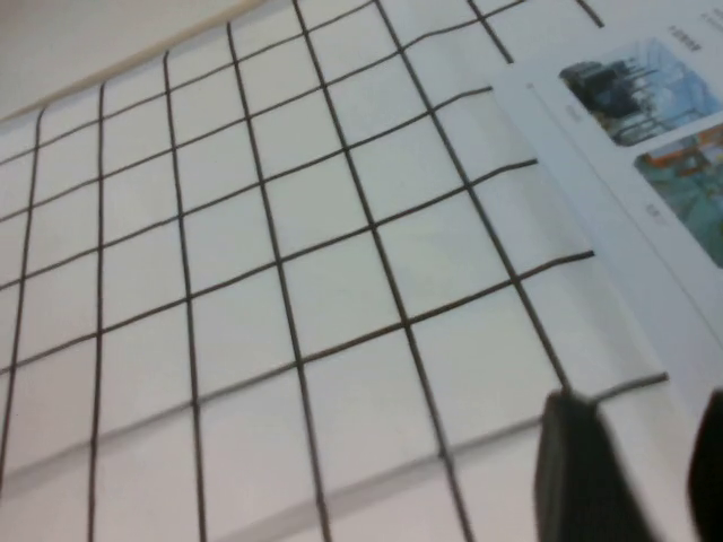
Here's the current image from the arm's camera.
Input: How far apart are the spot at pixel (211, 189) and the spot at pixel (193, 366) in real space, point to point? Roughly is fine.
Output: 0.10m.
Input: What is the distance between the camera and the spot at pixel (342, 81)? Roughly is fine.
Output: 0.34m.
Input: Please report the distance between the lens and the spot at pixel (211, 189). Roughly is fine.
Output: 0.33m.
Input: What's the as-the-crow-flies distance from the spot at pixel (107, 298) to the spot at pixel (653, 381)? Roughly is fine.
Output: 0.22m.
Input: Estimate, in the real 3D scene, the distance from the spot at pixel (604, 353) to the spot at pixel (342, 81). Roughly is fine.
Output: 0.20m.
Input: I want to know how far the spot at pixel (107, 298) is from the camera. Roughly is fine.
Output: 0.30m.
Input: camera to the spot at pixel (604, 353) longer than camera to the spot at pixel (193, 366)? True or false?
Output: False.
